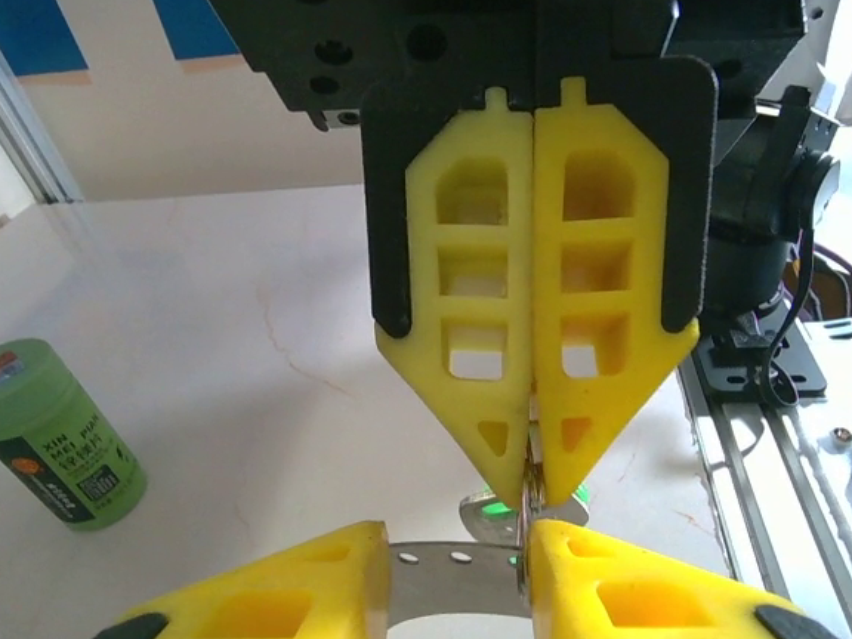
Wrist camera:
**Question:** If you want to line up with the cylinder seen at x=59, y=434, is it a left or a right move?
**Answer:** Left.

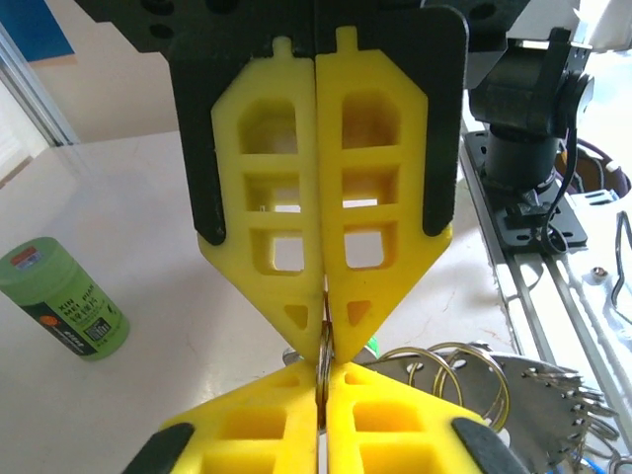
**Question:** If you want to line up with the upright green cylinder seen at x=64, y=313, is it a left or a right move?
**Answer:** Left.

